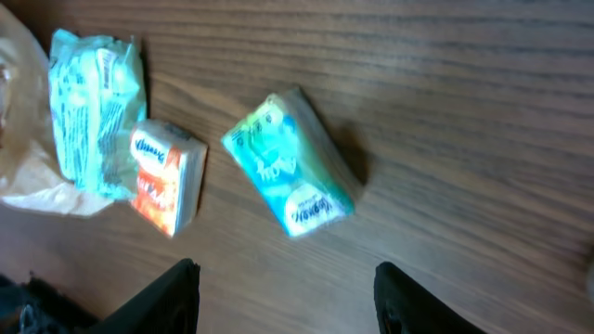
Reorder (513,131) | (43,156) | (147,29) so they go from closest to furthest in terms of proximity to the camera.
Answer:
(513,131), (147,29), (43,156)

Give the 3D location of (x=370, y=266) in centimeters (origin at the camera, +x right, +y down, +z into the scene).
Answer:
(5.0, 6.6, 19.7)

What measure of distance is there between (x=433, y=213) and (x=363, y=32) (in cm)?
10.4

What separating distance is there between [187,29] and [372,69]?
11.9cm

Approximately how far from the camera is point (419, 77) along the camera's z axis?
14.6 centimetres

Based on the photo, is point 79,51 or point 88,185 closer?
point 79,51

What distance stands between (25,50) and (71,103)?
49mm

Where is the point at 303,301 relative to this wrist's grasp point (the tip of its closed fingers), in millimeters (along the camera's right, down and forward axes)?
(7, 72, 141)

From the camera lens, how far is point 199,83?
0.20 m

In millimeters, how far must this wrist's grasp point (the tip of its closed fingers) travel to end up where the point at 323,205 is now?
61

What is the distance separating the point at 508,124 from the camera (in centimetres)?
13.8

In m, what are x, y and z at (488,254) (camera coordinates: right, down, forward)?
(0.106, 0.049, 0.163)

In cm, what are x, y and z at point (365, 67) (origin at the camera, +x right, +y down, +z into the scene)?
(3.6, -5.0, 15.4)

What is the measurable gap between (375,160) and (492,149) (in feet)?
0.18

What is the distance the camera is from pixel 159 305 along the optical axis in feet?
0.21

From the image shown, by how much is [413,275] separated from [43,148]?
308 mm

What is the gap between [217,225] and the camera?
0.24 m

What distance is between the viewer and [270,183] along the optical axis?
6.31 inches

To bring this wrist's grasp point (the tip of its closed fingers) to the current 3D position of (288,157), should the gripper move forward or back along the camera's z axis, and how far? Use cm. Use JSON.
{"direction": "forward", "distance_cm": 5.6}

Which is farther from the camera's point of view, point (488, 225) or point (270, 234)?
point (270, 234)

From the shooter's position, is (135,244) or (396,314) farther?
(135,244)

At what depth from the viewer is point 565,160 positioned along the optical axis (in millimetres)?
134

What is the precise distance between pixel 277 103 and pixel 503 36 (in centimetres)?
10.2

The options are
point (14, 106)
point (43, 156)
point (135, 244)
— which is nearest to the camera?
point (14, 106)

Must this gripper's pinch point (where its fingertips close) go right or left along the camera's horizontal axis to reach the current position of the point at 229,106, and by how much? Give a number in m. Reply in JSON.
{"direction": "left", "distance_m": 0.042}

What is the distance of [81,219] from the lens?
333mm

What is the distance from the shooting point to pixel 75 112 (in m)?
0.22
